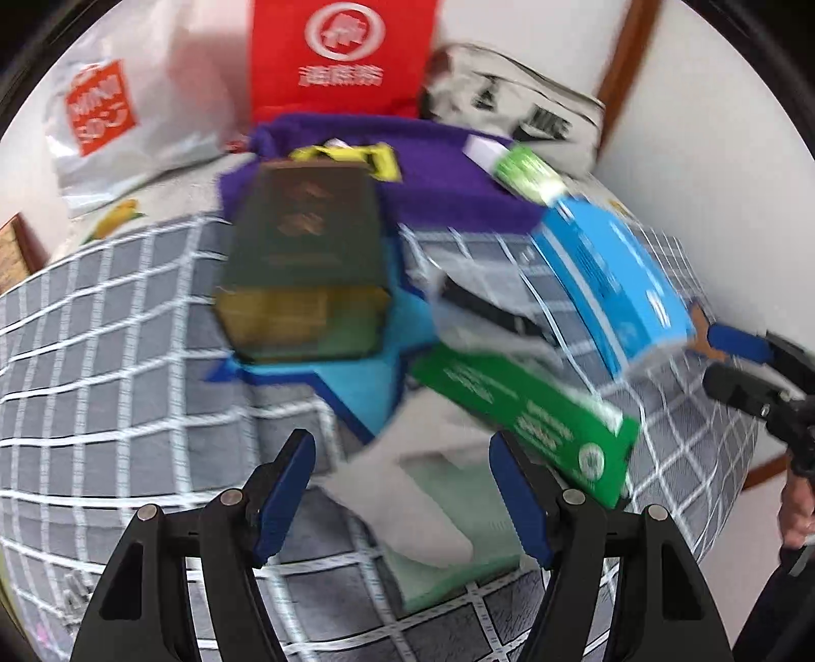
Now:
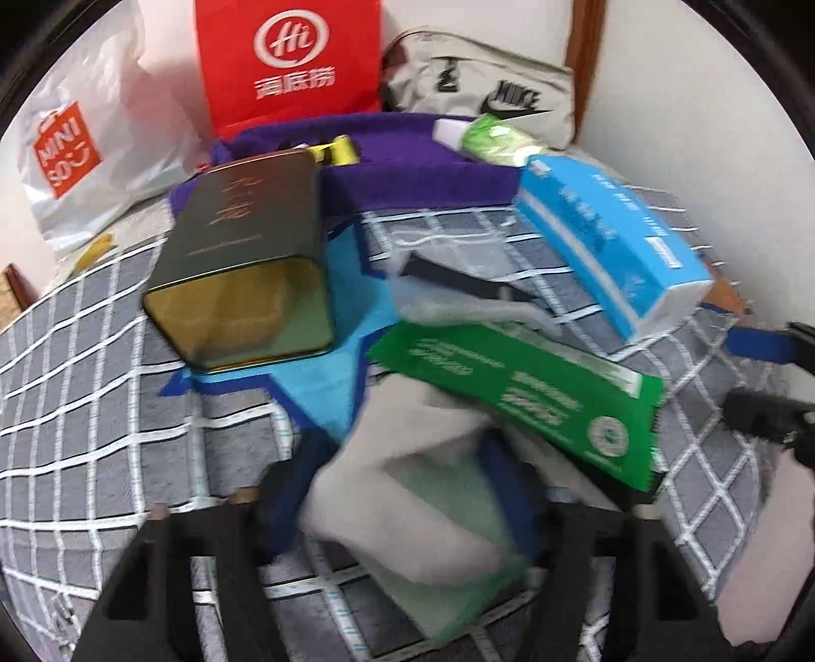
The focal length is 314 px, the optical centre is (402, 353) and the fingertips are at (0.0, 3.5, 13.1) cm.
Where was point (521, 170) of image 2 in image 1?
[547, 210]
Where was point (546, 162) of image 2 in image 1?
[570, 207]
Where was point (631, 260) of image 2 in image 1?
[629, 312]
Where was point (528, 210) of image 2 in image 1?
[546, 245]
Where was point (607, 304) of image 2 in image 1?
[601, 342]
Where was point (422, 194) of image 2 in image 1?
[455, 218]
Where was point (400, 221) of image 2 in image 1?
[436, 243]
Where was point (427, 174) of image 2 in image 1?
[464, 202]
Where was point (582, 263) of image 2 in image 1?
[586, 302]
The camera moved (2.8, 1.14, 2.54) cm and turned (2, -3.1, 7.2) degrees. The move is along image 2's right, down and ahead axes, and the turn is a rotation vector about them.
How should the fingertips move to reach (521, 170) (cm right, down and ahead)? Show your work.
Match in image 1: (547, 210)
Lens distortion: too large to triangulate
Depth by eye ≈ 21.2 cm
Right of the camera ≈ 9.8 cm
Down from the camera ≈ -15.0 cm
From the fingertips = (right, down, depth) − fingertips = (9.8, -15.0, 21.2) − (0.0, 3.5, 13.1) = (9.8, -18.5, 8.1) cm
Is that point where the fingertips would close? no
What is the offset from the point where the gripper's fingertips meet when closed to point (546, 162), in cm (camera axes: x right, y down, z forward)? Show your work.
Match in image 1: (570, 207)
Lens distortion: too large to triangulate
Depth by eye ≈ 19.0 cm
Right of the camera ≈ 11.2 cm
Down from the camera ≈ -14.8 cm
From the fingertips = (right, down, depth) − fingertips = (11.2, -14.8, 19.0) − (0.0, 3.5, 13.1) = (11.2, -18.3, 5.9) cm
Is that point where the fingertips would close? no
